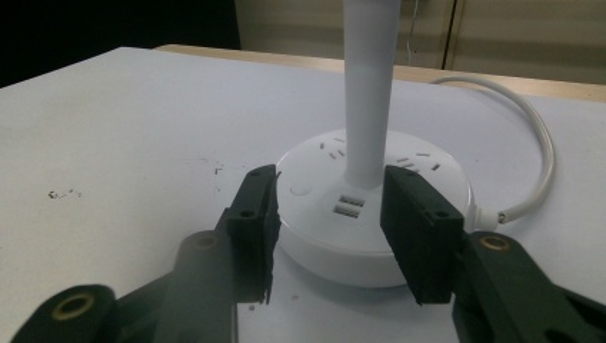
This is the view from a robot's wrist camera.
Operator: How far away does the surface at [555, 175] sit from the point where this was shot? Reply in plain English.
Robot: The surface at [555, 175] sits about 21.6 centimetres away.
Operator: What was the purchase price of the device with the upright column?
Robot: The price of the device cannot be determined from the photo.
Operator: Camera distance of the stem located at [368, 86]? Reply in plain English.
Robot: Estimated at 14.2 centimetres.
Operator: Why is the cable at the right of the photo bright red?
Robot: The cable is not red; it is white.
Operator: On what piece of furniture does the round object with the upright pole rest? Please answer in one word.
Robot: Table
